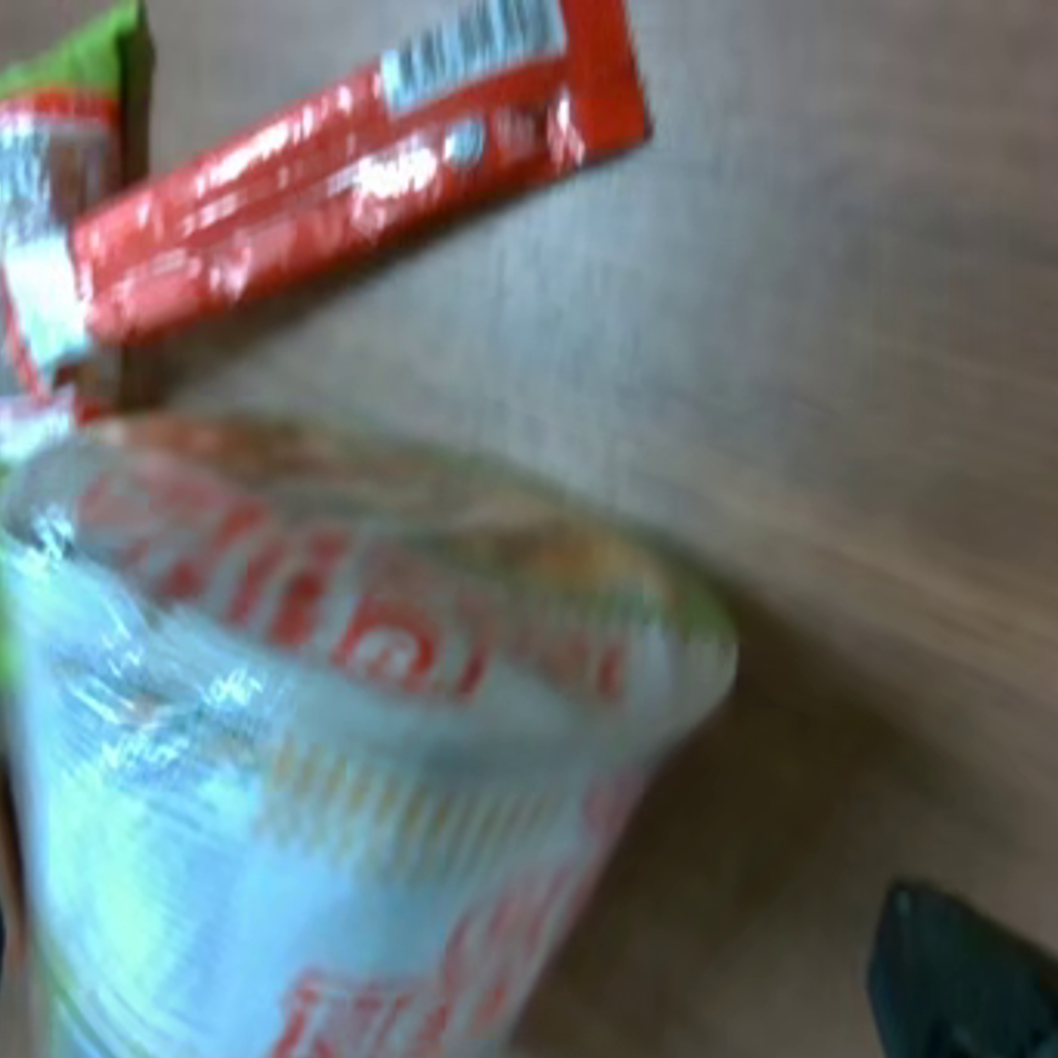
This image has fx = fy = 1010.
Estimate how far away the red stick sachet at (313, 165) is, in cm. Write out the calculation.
True size ≈ 2.9 cm
Edges: (289, 108), (351, 257)
Apparent size = √((351 - 289)² + (257 - 108)²) = 161 px
Depth = focal length × true size / apparent size = 1010 × 2.9 / 161 = 18.2 cm
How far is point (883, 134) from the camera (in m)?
0.139
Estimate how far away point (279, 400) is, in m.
0.213
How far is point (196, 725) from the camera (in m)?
0.098
